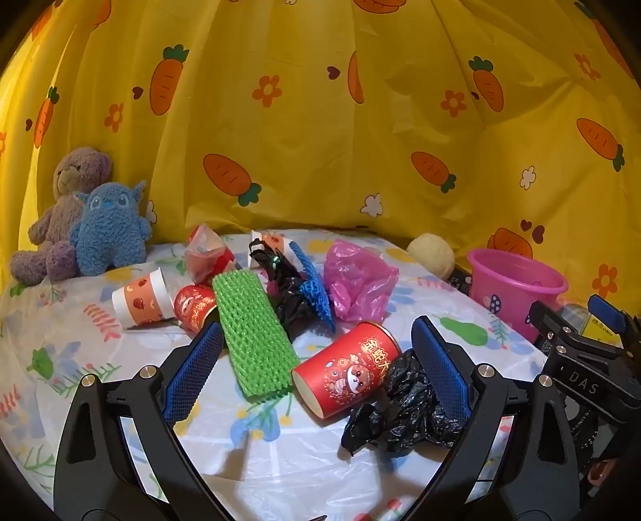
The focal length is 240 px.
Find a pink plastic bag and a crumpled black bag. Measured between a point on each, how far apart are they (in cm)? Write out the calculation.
Pink plastic bag: pixel (357, 281), depth ~ 29.9 cm
Crumpled black bag: pixel (401, 413), depth ~ 14.4 cm
Offset in the image plane ~ 8.5 cm
Depth offset = 29.9 - 14.4 = 15.5 cm
Straight-line distance = sqrt(offset in the image plane**2 + depth offset**2) = sqrt(8.5**2 + 15.5**2) = 17.7 cm
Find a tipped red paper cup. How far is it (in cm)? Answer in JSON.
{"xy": [347, 373], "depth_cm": 17.7}
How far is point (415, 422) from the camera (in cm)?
13.7
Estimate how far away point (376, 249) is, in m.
0.550
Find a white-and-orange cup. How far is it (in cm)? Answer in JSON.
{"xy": [140, 301], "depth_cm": 24.1}
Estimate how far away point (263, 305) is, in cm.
23.4
